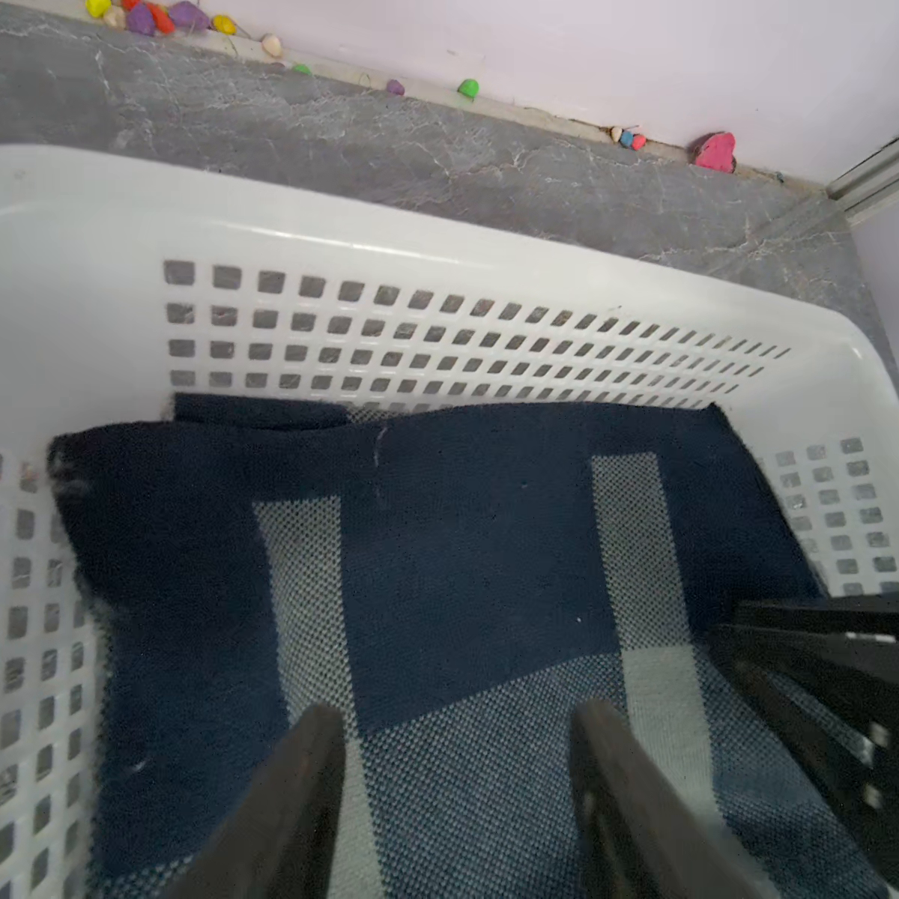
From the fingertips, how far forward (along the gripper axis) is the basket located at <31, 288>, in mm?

48 mm.

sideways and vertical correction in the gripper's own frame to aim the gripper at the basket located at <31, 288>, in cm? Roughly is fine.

Left: 9 cm and up: 7 cm.

